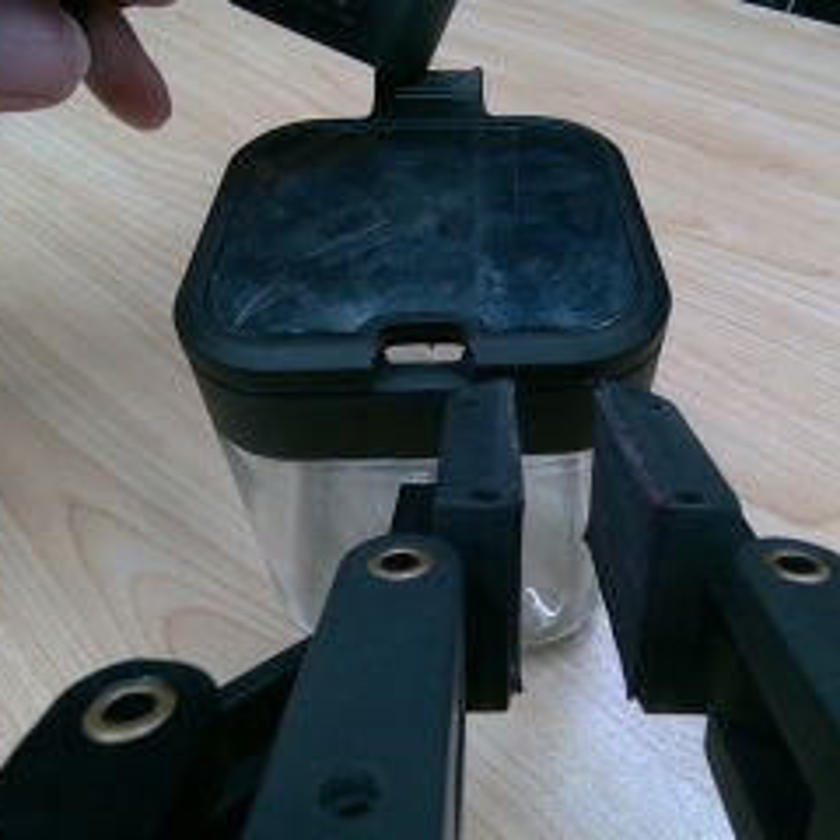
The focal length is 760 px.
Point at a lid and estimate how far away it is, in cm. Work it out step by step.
Location: (425, 260)
Edge pixels: (185, 271), (657, 256)
Size in pixels = √((657 - 185)² + (271 - 256)²) = 472 px
Real size ≈ 7.1 cm
Depth = focal length × real size / size in pixels = 760 × 7.1 / 472 = 11.4 cm
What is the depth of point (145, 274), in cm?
26.2
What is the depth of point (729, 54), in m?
0.401
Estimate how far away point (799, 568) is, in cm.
7.1
